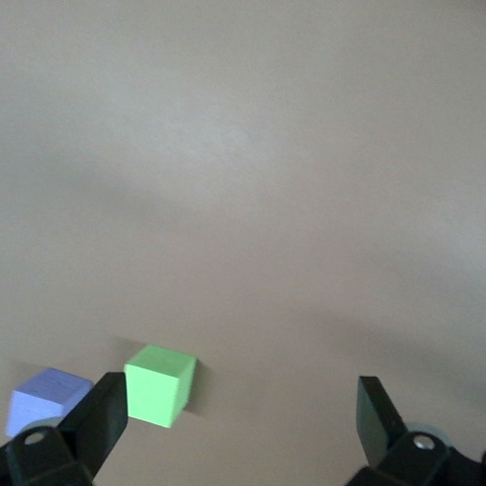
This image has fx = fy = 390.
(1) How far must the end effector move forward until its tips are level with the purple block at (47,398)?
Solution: 0.271 metres
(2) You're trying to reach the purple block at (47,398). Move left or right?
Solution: Left
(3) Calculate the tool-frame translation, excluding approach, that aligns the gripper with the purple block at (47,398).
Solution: 0.243 metres left, 0.135 metres down
